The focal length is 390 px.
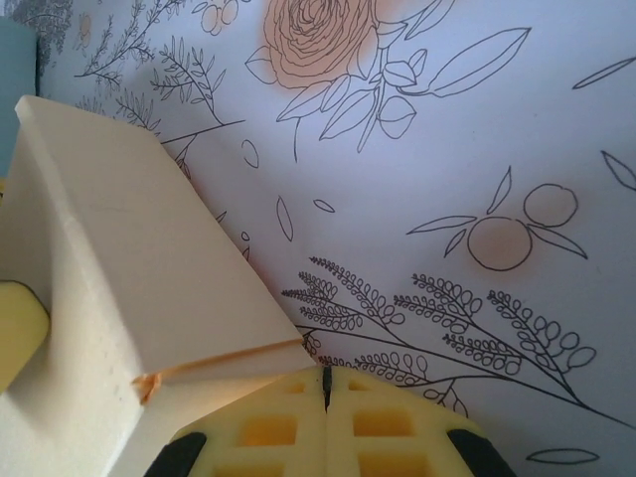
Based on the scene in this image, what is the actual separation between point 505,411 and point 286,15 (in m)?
0.11

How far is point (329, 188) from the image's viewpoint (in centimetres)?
9.9

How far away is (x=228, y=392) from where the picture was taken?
0.260 feet

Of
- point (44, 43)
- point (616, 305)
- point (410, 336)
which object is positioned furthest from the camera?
point (44, 43)

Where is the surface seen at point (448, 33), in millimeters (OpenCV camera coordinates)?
(27, -44, 82)

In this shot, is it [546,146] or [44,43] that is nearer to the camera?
[546,146]

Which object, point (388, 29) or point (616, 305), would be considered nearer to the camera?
point (616, 305)

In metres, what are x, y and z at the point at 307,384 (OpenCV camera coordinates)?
(-0.003, 0.030, 0.080)

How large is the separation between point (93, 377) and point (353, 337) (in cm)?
5.6

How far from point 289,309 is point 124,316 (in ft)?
0.14

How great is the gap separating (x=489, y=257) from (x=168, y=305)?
0.217ft

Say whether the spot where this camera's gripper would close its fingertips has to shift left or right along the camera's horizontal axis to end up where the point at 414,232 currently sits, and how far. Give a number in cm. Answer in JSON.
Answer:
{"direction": "right", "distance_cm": 1.9}

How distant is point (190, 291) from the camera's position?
8.9 centimetres

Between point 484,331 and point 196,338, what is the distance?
5.8 cm

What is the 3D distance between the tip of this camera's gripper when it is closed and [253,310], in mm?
25

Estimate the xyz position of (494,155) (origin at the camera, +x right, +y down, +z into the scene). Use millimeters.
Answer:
(34, -16, 76)

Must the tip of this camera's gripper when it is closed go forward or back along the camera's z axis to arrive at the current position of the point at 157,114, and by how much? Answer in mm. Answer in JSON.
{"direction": "forward", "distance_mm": 56}

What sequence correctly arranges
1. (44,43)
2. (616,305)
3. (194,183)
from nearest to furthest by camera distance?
(616,305) < (194,183) < (44,43)

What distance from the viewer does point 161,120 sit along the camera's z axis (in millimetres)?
148

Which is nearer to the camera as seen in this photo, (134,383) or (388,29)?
(134,383)

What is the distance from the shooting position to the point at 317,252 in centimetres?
10.1

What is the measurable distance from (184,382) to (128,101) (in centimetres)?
13.8

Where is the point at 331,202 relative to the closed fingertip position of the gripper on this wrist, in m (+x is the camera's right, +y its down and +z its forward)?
(0.001, -0.045, 0.005)

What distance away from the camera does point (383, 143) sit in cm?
9.0

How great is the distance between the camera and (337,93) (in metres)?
0.10

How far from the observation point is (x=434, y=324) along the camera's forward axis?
82 millimetres

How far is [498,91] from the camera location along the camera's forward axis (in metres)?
0.07
